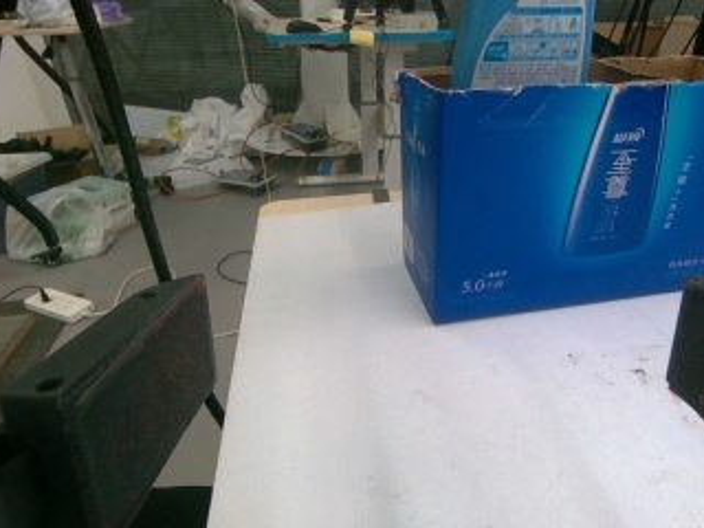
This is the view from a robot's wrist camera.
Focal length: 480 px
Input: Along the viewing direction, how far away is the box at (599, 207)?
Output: 13.6 inches
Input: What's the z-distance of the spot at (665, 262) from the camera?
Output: 14.7 inches
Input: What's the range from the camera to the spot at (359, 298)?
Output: 17.2 inches
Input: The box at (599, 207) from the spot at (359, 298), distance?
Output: 8.4 inches
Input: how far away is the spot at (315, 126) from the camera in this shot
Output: 113.5 inches
